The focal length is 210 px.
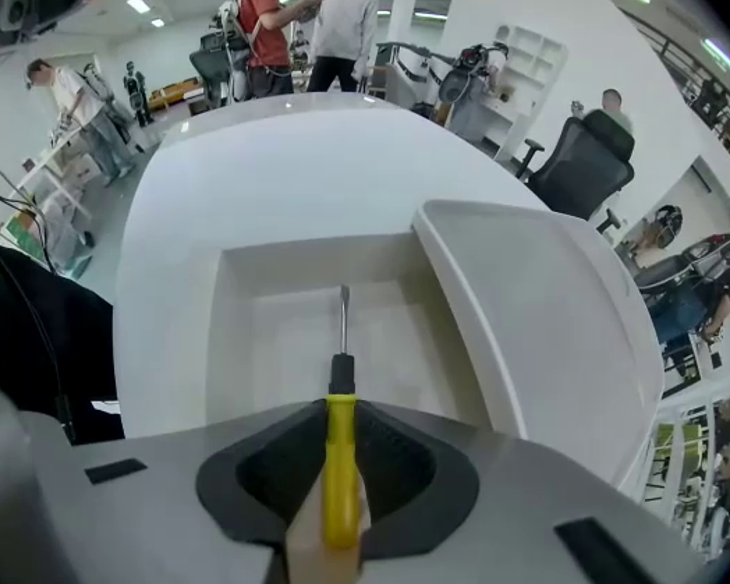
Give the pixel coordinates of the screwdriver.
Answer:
[342,429]

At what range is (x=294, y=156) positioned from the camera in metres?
0.280

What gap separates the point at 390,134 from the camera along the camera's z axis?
37.8cm

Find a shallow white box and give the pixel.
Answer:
[234,326]

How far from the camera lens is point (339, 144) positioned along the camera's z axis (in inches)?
12.54

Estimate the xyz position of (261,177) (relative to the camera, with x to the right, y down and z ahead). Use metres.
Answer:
(-0.135, -0.154, 0.242)

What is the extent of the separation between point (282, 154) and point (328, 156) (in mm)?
74

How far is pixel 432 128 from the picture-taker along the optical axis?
44.8cm

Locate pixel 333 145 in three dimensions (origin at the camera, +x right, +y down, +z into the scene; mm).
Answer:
(-48, -247, 313)

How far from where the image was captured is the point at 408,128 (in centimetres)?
41.9

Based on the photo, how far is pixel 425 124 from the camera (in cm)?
46.4

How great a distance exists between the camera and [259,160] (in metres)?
0.269

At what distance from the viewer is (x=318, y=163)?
10.68 inches
